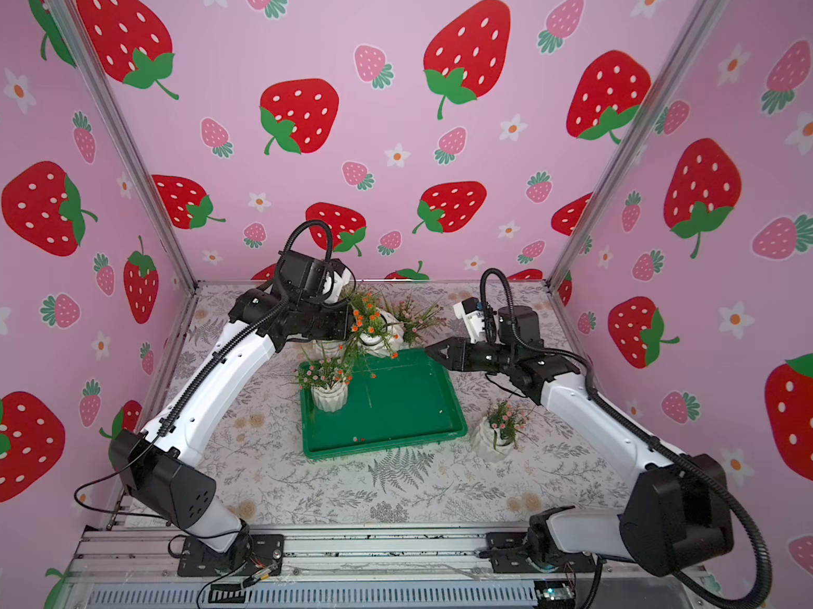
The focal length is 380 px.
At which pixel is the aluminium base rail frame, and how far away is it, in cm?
(456, 556), 76.4 cm
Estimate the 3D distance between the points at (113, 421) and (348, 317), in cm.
63.9
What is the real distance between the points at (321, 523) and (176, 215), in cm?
88.5
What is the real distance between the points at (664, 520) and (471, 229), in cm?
85.9
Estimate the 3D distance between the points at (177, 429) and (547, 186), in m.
1.051
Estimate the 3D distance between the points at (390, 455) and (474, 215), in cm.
69.6
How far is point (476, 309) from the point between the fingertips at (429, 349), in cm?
13.4
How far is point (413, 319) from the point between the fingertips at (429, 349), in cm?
15.5
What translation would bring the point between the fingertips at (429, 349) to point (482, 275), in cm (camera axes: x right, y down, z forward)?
7.2, -14.6, -12.0
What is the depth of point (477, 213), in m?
1.082
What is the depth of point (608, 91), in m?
0.842
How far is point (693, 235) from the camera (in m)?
0.756
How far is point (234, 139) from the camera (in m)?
0.922
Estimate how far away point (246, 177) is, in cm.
99.8
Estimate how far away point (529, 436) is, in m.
0.916
